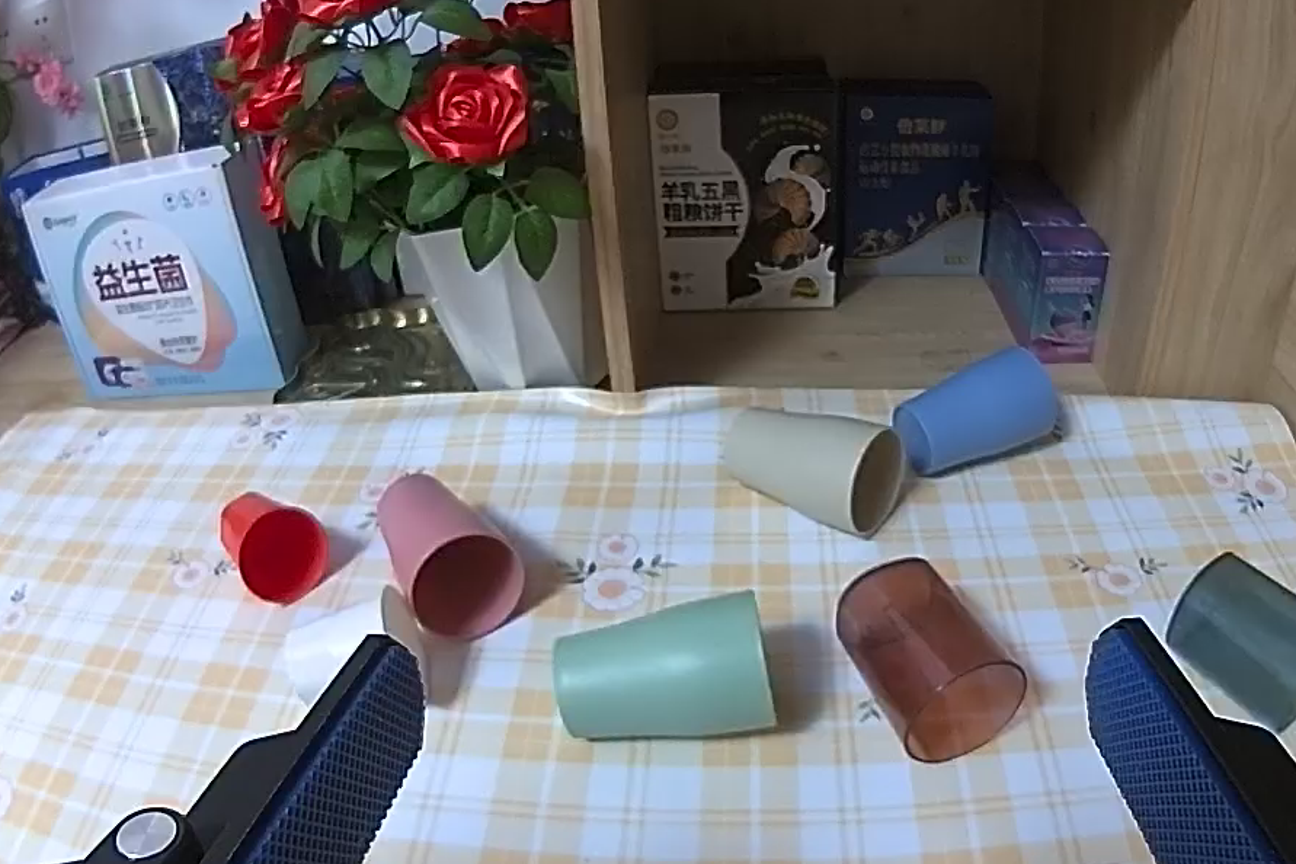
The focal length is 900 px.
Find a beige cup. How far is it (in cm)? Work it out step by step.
Location: (837, 469)
Edges: (725, 433), (901, 491)
Size in pixels = sqrt((901 - 725)**2 + (491 - 433)**2) = 185 px
Real size ~ 12.1 cm
Distance from the camera = focal length * real size / size in pixels = 900 * 12.1 / 185 = 58.9 cm
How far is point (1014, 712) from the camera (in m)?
0.42
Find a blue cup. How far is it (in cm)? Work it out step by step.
Location: (991, 409)
Edges: (960, 372), (995, 456)
Size in pixels = sqrt((995 - 960)**2 + (456 - 372)**2) = 91 px
Real size ~ 6.4 cm
Distance from the camera = focal length * real size / size in pixels = 900 * 6.4 / 91 = 63.3 cm
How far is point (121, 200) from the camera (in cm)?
67.4
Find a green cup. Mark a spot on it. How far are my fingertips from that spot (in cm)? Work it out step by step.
Where the fingertips would meet: at (753, 657), depth ~ 12.9 cm
Green cup: at (684, 672), depth ~ 41.1 cm
Forward = object depth - fingertip depth = 41.1 - 12.9 = 28.2 cm
Right of the fingertips ~ -3.0 cm
Down from the fingertips ~ 8.7 cm
Total distance = sqrt(forward**2 + right**2 + down**2) = sqrt(28.2**2 + (-3.0)**2 + 8.7**2) = 29.7 cm
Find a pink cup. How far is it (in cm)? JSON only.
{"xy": [434, 528], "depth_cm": 48.1}
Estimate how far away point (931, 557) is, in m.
0.55
